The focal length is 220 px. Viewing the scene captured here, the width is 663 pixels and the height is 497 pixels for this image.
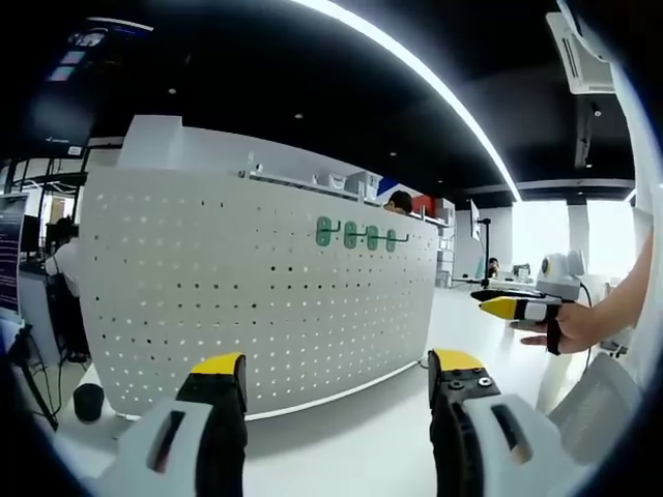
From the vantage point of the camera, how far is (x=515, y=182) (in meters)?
3.341

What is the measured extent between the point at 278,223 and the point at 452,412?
0.933 ft

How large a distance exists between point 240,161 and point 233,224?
106.90 inches

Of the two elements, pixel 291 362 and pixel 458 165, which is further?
pixel 458 165

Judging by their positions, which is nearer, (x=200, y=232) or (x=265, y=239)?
(x=200, y=232)

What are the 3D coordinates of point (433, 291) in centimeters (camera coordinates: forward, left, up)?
(53.3, -26.0, -10.2)

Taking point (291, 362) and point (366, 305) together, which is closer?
point (291, 362)

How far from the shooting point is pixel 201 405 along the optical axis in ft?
0.173

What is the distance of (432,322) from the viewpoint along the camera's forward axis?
2.898 ft

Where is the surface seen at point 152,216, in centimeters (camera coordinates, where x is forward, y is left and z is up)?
(19.5, 22.1, 4.4)

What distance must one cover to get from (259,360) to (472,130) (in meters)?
2.915

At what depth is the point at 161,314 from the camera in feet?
0.668

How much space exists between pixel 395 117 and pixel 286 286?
2837 millimetres

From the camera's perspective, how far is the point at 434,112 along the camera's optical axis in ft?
7.012

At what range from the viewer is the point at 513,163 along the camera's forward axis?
9.131ft

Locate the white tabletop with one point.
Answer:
[352,445]

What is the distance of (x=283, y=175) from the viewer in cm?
279.7

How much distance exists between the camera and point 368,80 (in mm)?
1764
